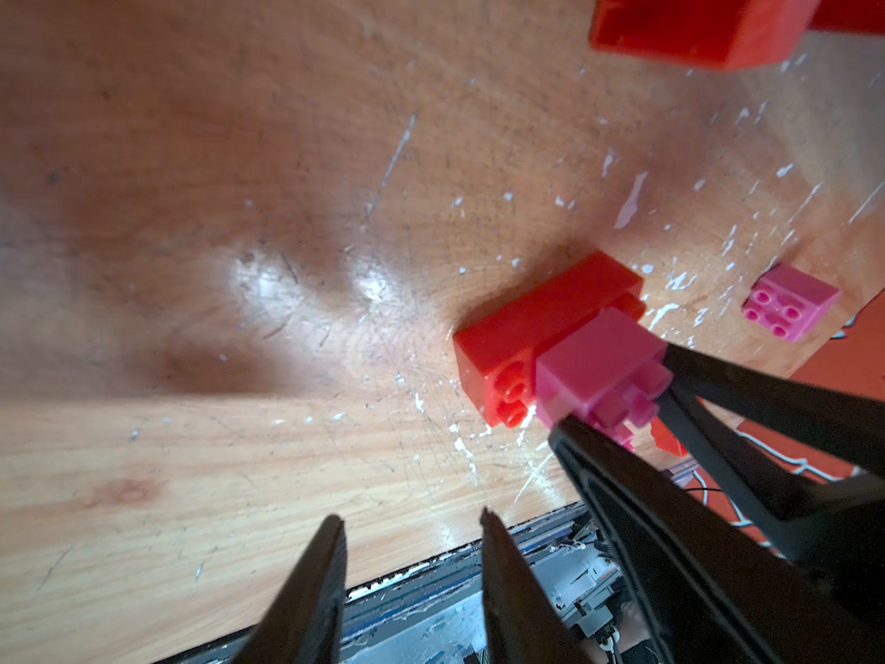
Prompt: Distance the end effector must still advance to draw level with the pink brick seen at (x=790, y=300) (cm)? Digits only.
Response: 13.7

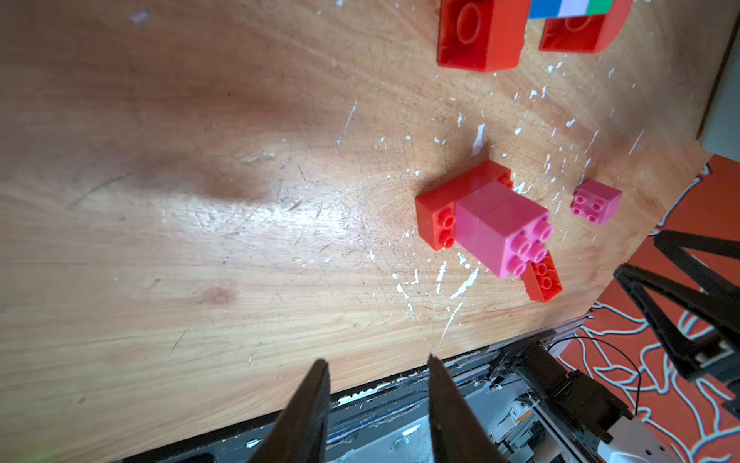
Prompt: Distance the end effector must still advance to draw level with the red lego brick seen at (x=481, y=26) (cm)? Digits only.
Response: 6.2

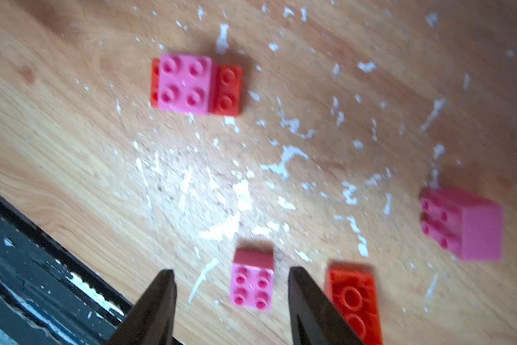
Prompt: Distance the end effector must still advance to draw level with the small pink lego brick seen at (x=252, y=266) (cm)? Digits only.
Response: 5.4

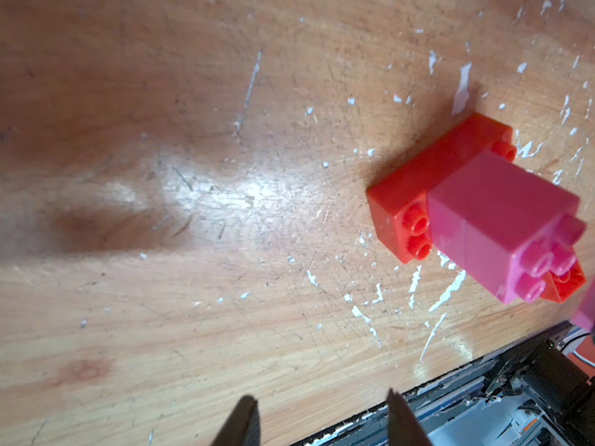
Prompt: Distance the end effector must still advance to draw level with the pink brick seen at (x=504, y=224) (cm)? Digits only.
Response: 3.9

